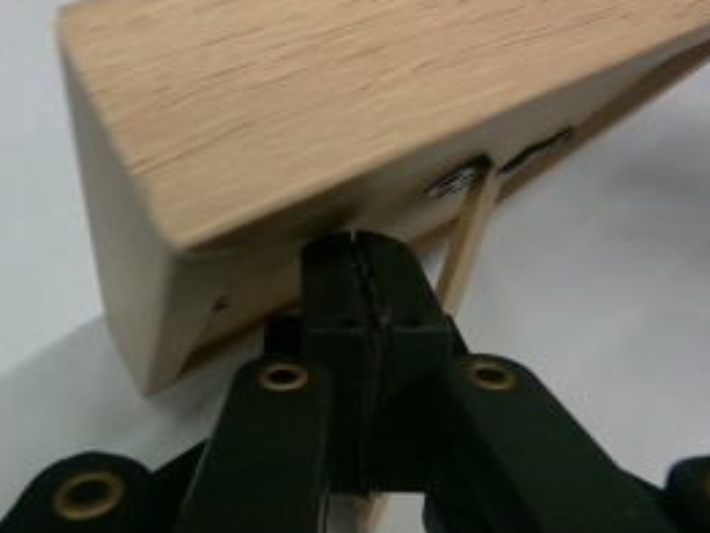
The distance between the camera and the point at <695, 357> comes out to 185 millimeters.
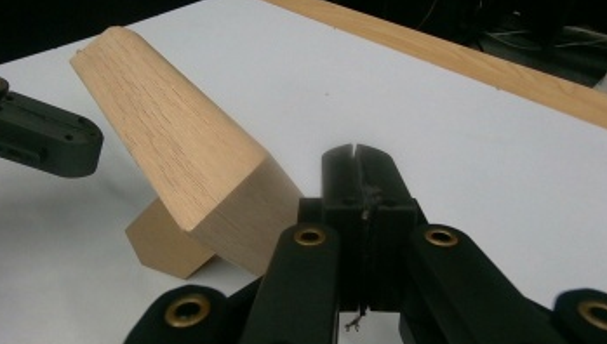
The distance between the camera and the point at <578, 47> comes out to 1608 millimeters.
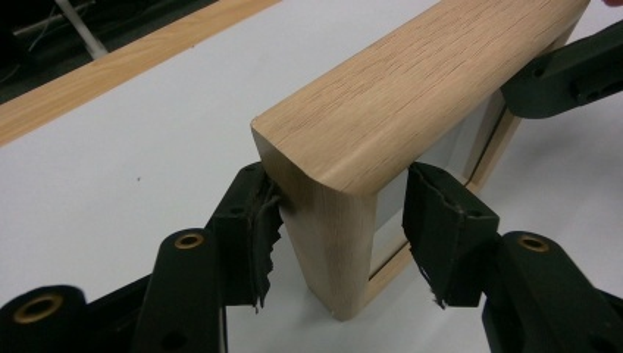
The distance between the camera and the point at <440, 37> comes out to 90 millimeters.
